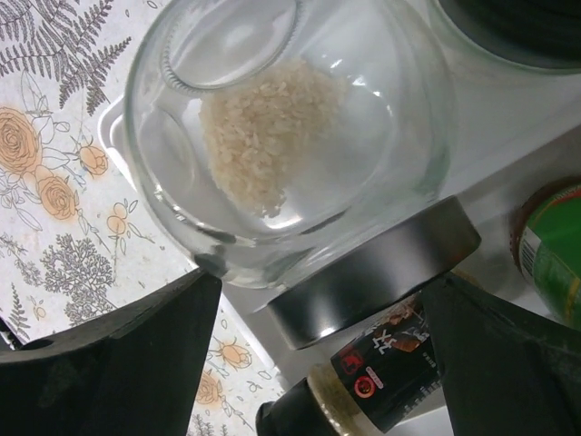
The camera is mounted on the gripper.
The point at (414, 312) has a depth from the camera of 15 cm.
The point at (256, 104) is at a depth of 16 cm.
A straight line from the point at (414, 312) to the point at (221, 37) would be 13 cm long.
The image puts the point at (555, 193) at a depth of 15 cm.
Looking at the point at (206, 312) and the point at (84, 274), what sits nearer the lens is the point at (206, 312).
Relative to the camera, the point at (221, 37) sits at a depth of 15 cm.
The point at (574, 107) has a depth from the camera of 15 cm.
